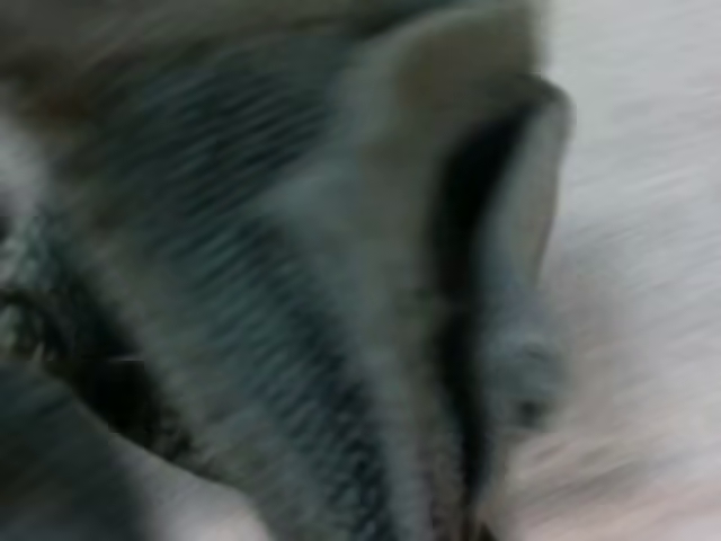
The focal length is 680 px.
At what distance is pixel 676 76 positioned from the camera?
9.83 inches

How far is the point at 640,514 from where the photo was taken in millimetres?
265

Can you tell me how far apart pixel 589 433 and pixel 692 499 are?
5.6 cm

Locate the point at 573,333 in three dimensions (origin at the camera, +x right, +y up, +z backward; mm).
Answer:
(71, -18, -248)

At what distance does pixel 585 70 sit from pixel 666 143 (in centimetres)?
4.2

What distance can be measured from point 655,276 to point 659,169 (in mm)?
39

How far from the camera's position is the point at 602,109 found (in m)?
0.243

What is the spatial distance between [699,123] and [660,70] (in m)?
0.025

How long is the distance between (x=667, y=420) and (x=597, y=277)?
64 millimetres

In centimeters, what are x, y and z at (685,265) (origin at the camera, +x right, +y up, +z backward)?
(11.5, 0.6, -25.7)

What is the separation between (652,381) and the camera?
0.851ft

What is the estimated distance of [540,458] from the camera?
0.251m

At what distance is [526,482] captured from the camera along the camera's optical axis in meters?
0.250

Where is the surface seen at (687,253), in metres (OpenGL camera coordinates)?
(0.116, 0.011, -0.257)

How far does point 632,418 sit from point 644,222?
0.073 m

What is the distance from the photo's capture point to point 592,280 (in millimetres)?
248

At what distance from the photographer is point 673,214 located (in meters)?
0.254

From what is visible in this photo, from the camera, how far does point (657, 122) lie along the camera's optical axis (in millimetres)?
249
